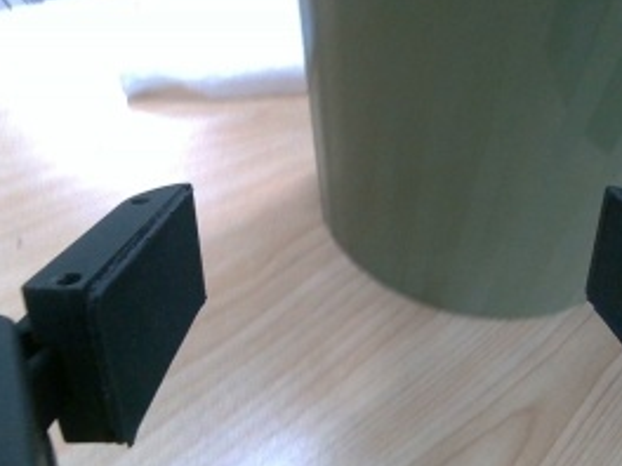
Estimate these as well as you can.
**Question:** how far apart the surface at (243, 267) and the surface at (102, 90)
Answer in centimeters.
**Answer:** 19.5 cm

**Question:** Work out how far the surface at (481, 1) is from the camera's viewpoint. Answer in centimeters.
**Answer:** 12.0 cm

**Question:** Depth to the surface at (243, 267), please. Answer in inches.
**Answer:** 9.6 in

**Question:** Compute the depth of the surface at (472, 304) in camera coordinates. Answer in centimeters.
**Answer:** 21.1 cm

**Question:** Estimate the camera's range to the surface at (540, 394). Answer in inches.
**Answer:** 7.5 in

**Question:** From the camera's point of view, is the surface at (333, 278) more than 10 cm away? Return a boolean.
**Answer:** true

